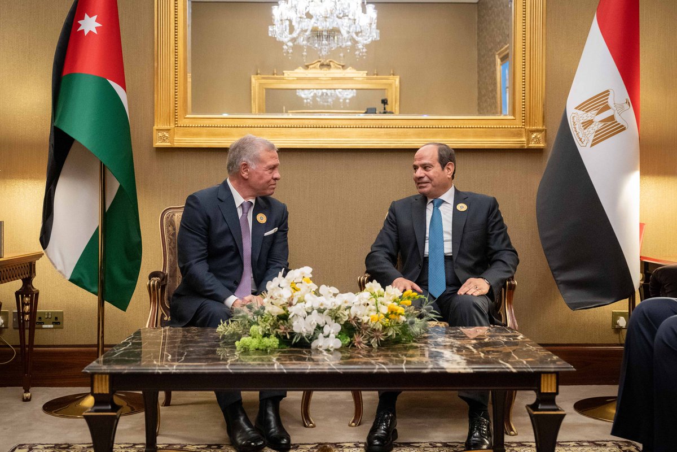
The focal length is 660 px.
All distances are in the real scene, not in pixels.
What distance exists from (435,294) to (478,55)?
1.68 meters

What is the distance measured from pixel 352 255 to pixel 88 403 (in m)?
1.72

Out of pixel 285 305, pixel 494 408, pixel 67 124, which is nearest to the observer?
pixel 285 305

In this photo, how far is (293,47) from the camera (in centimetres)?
414

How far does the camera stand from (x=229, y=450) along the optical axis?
9.52ft

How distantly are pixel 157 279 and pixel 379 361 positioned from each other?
1.66 meters

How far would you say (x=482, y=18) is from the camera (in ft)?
13.6

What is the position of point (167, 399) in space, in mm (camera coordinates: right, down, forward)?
(-933, 948, 3584)

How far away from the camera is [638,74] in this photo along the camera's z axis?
3445 mm

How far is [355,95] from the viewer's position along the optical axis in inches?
162

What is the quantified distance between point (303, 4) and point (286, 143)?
2.96ft

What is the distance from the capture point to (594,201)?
3.37 meters

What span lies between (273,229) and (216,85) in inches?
47.2

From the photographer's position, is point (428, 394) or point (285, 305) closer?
point (285, 305)

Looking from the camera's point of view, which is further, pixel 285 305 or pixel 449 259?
pixel 449 259

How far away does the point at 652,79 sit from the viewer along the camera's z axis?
4086 millimetres

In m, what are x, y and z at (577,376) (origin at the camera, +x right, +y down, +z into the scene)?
(1.50, 0.94, 4.09)

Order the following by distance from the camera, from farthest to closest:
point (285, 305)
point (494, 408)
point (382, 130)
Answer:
1. point (382, 130)
2. point (494, 408)
3. point (285, 305)

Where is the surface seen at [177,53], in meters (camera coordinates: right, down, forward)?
(-0.98, -1.05, 3.98)

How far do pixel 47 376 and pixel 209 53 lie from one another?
2210 mm

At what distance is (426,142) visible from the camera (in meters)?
4.04

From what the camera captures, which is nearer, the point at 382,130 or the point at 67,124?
the point at 67,124

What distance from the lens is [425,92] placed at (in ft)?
13.5
